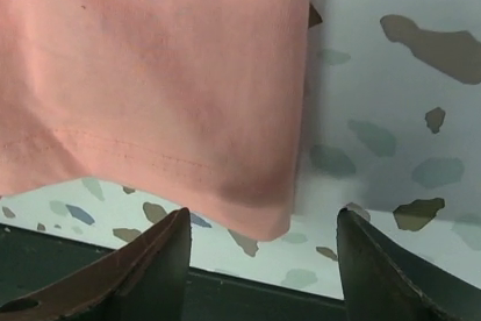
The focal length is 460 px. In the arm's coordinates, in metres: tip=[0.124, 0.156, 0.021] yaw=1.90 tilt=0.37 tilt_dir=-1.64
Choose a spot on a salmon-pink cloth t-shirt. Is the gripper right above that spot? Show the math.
Salmon-pink cloth t-shirt: pixel (103, 27)
Going straight down, the gripper lands at: (272, 197)
Offset right in the picture ~ -0.050 m
Offset up in the picture ~ 0.055 m
Picture right, in the arm's axes = (cos(yaw), sin(yaw)) = (cos(1.90), sin(1.90)) = (-0.323, 0.946)
Picture up, in the arm's axes = (-sin(yaw), cos(yaw)) = (-0.946, -0.323)
Move = offset right * picture right + offset up * picture up = -0.050 * (-0.323, 0.946) + 0.055 * (-0.946, -0.323) = (-0.036, -0.065) m
Target = tip + move = (0.124, 0.156) + (-0.036, -0.065) = (0.088, 0.091) m
Distance to move = sqrt((-0.036)**2 + (-0.065)**2) = 0.074 m
Lined up (within 0.02 m)? 0.074 >= 0.02, so no
